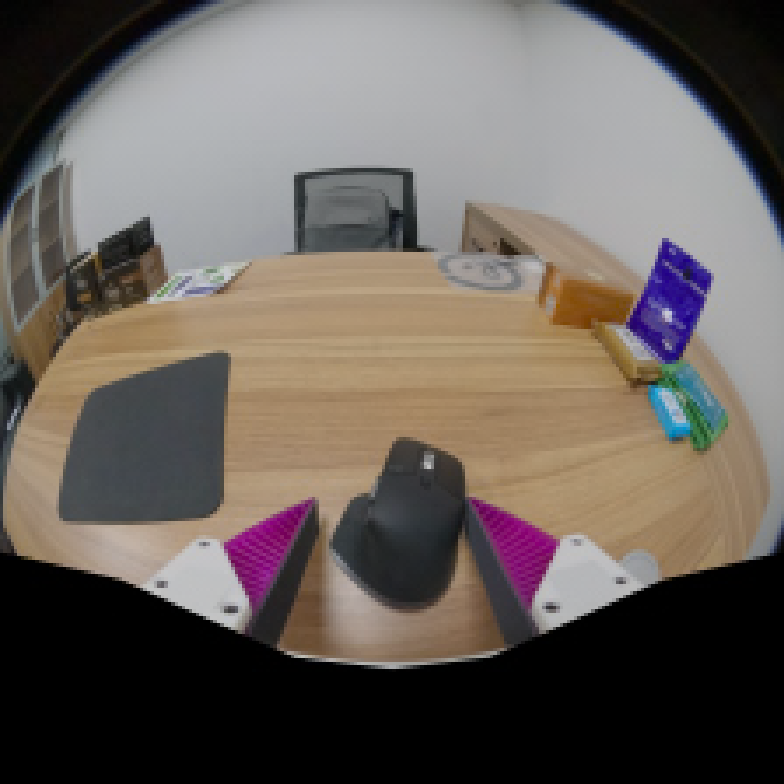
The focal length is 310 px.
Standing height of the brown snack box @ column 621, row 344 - 0.034 m.
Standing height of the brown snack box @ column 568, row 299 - 0.072 m.
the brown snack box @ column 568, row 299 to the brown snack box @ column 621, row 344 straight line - 0.101 m.
